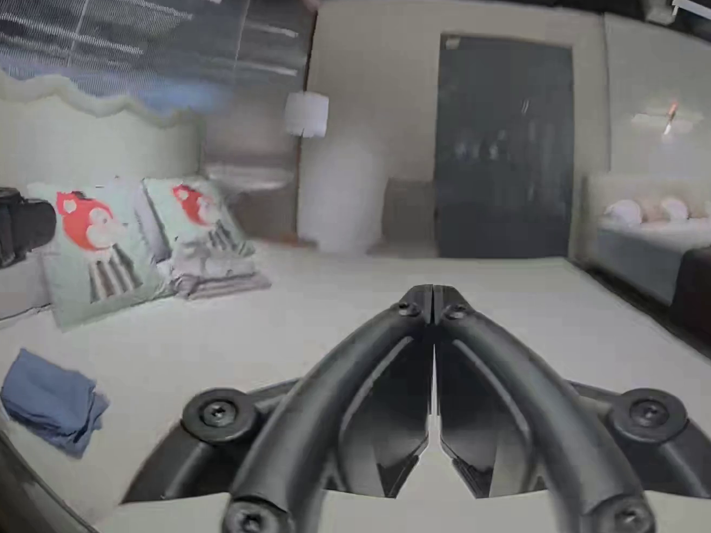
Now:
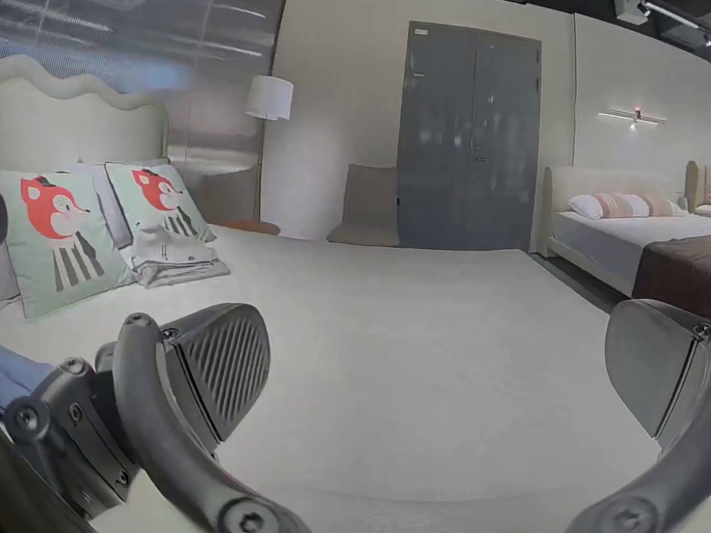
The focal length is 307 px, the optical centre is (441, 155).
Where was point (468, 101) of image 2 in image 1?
[503, 111]
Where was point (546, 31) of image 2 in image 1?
[577, 34]
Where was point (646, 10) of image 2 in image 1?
[673, 7]
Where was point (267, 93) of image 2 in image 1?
[303, 109]
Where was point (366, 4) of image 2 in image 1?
[395, 19]
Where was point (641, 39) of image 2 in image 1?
[672, 37]
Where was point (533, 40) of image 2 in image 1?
[564, 45]
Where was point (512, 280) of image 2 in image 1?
[555, 288]
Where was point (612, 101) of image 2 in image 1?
[646, 102]
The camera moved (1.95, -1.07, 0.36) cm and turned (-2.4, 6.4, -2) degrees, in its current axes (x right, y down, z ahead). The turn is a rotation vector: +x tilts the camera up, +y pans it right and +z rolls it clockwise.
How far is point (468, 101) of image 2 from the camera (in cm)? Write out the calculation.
Same point in image 1: (503, 111)
Lens distortion: small
Without the rotation = (503, 111) rotated by (2.4, -6.4, 2) degrees = (470, 100)
Disparity in x = 470 - 468 = 2 px, too small to triangulate
Depth ≈ 304.0 cm
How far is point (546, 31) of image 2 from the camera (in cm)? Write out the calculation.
Same point in image 1: (577, 34)
Lens distortion: too large to triangulate
Depth ≈ 315.6 cm
